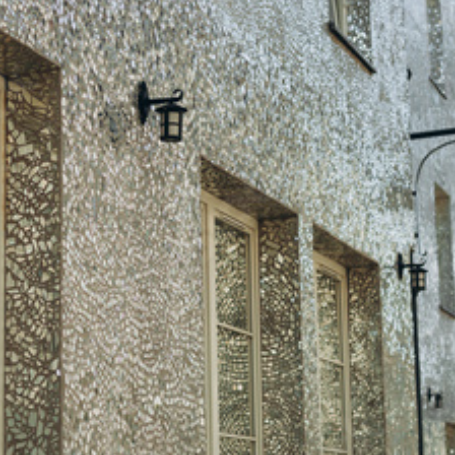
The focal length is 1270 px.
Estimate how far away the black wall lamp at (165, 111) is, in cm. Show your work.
Endpoints: (175, 89), (175, 142)
True span: about 24.7 cm
Span in the image = 142 - 89 = 53 px
Distance = focal length * true span / span in the image = 1270 * 24.7 / 53 = 591.9 cm
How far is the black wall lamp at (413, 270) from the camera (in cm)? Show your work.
Endpoints: (397, 254), (425, 289)
True span: about 39.1 cm
Span in the image = sqrt((425 - 397)^2 + (289 - 254)^2) = 45 px
Distance = focal length * true span / span in the image = 1270 * 39.1 / 45 = 1103.5 cm
